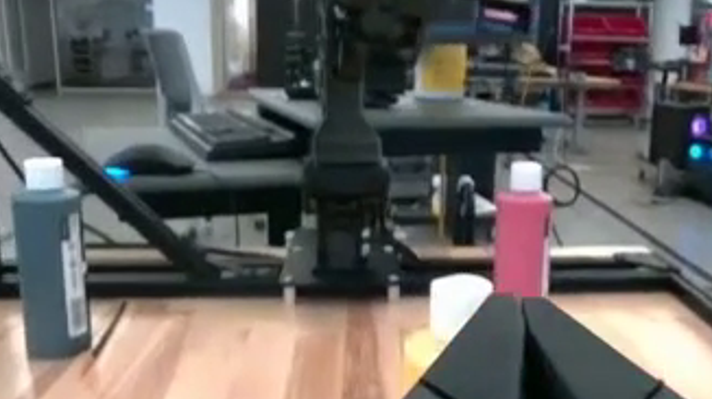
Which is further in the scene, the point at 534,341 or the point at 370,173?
the point at 370,173

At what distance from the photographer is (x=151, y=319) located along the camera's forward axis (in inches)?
27.93

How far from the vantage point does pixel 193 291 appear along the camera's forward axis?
2.506ft

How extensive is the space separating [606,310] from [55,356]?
51.2cm

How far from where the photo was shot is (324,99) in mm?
727

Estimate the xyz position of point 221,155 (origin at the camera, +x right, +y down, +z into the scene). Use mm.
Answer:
(-208, -69, 1171)

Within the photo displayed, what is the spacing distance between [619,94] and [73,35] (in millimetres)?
4040

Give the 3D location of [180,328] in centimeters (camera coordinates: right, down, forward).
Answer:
(-16.0, 12.0, 68.4)

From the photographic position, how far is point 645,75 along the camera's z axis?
527.1 cm

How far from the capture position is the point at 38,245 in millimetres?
604

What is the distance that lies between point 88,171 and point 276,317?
233 millimetres

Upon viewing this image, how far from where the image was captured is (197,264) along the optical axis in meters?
0.758

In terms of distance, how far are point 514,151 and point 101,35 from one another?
15.126 ft

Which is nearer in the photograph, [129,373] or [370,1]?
[370,1]

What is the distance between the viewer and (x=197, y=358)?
619 mm

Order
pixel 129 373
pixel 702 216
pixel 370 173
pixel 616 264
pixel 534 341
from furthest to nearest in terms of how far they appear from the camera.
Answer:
pixel 702 216, pixel 616 264, pixel 370 173, pixel 129 373, pixel 534 341

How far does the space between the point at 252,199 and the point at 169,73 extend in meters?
2.185

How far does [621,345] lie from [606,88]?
5.036 metres

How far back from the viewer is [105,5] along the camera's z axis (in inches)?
203.93

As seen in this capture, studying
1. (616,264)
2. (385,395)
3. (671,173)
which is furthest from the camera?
(671,173)

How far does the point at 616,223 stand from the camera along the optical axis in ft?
13.954

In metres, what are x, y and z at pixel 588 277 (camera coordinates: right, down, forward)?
(0.261, 0.088, 0.767)

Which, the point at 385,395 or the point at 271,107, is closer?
the point at 385,395
